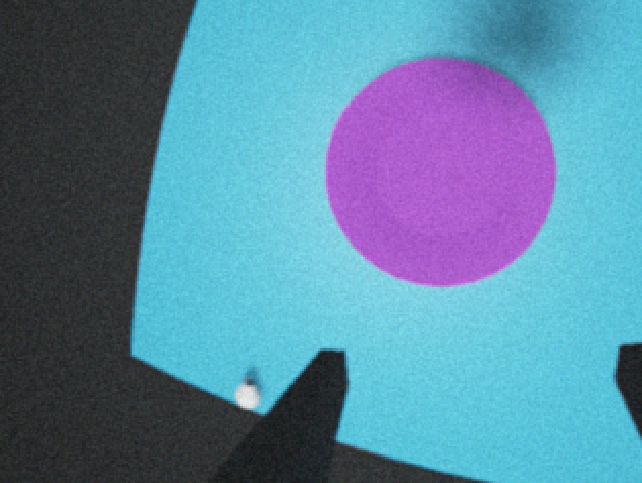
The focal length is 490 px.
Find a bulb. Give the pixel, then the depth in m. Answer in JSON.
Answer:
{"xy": [247, 392], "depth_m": 0.482}

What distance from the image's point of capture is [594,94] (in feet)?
1.117

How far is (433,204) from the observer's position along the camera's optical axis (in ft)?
1.304

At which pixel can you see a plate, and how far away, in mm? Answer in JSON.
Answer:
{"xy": [441, 172], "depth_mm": 388}

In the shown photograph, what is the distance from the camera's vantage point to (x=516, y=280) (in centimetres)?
40.2

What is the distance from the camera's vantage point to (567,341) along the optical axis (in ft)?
1.336

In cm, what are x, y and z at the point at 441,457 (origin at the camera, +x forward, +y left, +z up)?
(47.8, -11.7, -23.3)

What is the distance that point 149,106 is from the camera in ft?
4.737

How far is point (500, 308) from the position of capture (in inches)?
16.29

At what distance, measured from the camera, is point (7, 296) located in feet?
6.163

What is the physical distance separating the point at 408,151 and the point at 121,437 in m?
2.034

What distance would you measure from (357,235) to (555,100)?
0.653 feet

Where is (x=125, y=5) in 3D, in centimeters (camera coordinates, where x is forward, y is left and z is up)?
(137.5, 66.8, 71.9)

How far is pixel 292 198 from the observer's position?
431mm
